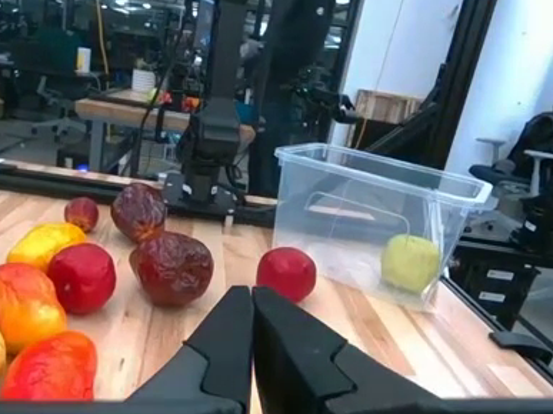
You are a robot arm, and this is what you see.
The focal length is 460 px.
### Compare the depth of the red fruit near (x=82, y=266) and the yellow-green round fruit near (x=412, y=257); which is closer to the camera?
red fruit

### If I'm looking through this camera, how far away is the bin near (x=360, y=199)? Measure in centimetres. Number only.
55.4

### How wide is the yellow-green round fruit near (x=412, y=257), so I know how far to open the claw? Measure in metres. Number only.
0.065

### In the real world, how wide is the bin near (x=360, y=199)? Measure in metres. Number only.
0.213

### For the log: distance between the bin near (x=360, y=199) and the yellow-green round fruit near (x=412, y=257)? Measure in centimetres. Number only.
9.2

